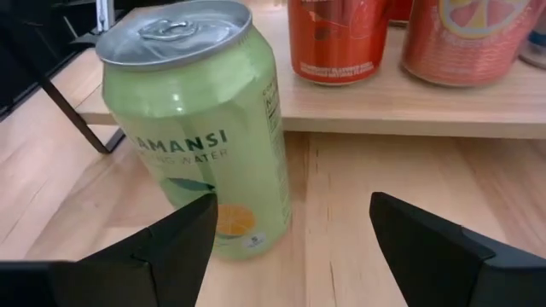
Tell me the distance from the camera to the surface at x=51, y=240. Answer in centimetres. ~18.1 centimeters
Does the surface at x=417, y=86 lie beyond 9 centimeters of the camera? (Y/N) Y
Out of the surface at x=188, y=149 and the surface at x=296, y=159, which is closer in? the surface at x=188, y=149
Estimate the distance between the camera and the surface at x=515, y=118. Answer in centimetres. ~15.5 centimeters
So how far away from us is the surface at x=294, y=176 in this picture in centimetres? ~19.7 centimeters
